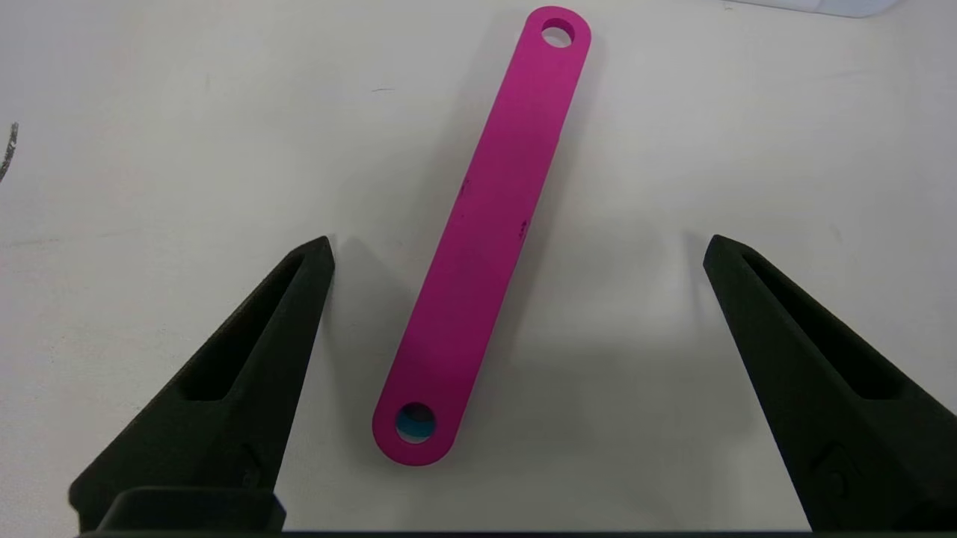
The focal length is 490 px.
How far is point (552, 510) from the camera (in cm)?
12.4
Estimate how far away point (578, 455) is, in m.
0.127
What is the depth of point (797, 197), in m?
0.152
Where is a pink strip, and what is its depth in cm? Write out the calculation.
Location: (439, 353)
Opposite edges: (447, 222), (520, 249)
Size in the image = √((520 - 447)² + (249 - 222)²) = 78 px
Actual size ≈ 2.0 cm
Distance = focal length × actual size / size in the image = 490 × 2.0 / 78 = 12.6 cm
